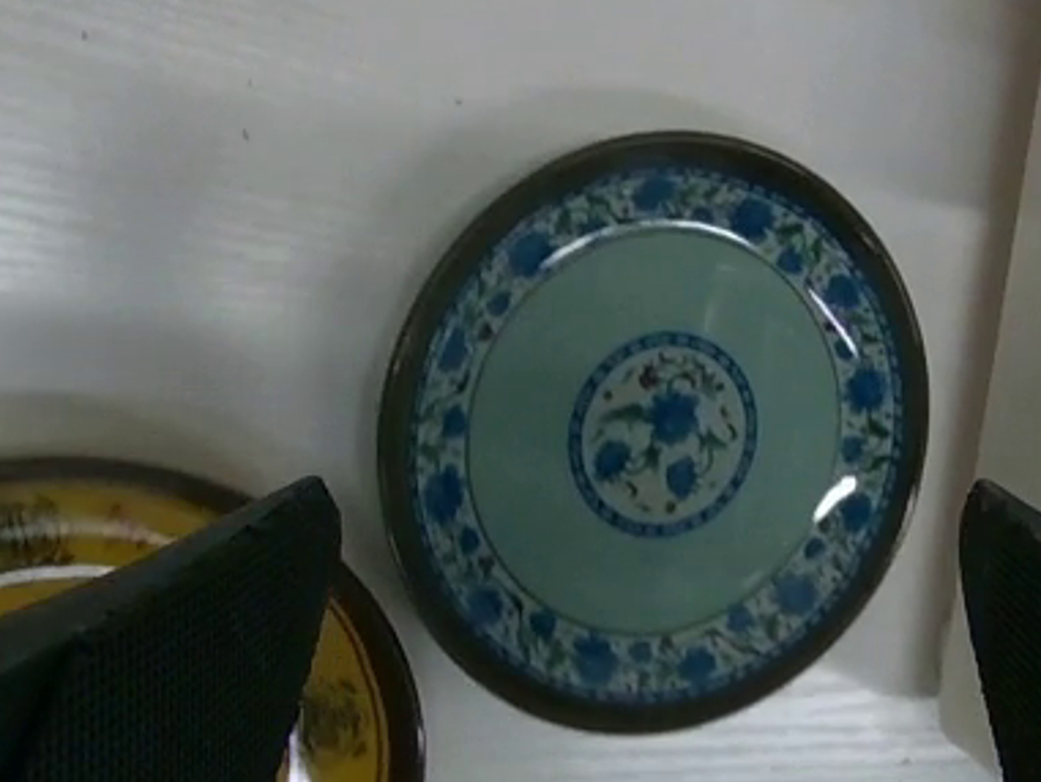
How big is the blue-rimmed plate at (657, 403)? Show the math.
Real span ≈ 14.8 cm
Edges: (653, 135), (653, 728)
Apparent span = 728 − 135 = 593 px
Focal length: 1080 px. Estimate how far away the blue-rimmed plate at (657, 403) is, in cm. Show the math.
Depth = focal length × real span ÷ apparent span = 1080 × 14.8 ÷ 593 = 27.0 cm
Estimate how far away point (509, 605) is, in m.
0.26
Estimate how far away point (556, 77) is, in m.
0.26
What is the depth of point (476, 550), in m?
0.26
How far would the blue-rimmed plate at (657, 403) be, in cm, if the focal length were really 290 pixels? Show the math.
Depth = focal length × real span ÷ apparent span = 290 × 14.8 ÷ 593 = 7.2 cm
